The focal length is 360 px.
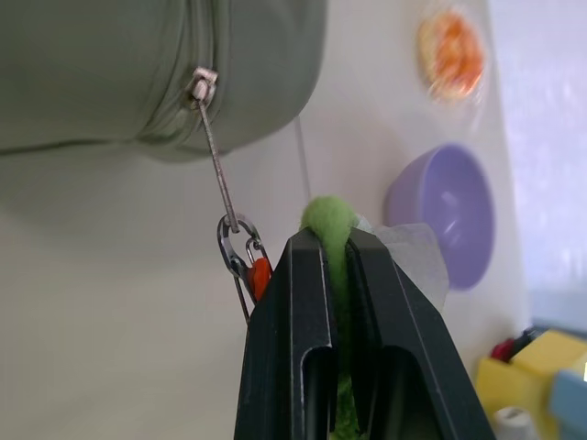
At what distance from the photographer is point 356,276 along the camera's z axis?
0.234 feet

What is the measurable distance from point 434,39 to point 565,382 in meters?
0.438

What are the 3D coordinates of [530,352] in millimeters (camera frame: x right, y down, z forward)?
(309, 170, 457)

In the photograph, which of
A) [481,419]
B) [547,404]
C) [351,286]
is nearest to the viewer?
[481,419]

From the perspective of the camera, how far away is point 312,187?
0.317 metres

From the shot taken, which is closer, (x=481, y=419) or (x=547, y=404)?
(x=481, y=419)

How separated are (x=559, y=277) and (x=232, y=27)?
91.4 centimetres

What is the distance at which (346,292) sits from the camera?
0.248 feet

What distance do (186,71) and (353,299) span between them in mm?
92

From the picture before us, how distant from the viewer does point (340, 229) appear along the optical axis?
0.280ft

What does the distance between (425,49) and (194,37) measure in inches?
15.97

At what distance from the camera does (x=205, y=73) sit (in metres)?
0.119

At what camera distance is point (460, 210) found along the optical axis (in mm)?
395

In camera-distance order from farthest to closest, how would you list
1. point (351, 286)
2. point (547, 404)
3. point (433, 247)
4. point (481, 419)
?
point (547, 404) > point (433, 247) > point (351, 286) > point (481, 419)

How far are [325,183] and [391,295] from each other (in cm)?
26.7

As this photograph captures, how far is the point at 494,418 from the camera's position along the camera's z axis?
0.383 meters

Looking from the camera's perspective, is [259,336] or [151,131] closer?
[259,336]

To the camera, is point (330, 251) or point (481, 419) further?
point (330, 251)

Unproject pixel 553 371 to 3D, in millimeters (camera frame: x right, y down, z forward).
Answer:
(316, 182, 427)

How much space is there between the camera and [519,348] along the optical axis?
48.4 centimetres

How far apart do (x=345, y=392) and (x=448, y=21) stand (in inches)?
21.51

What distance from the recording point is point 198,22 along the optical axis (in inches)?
4.45

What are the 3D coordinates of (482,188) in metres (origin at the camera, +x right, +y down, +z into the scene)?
(0.219, -0.035, 0.405)
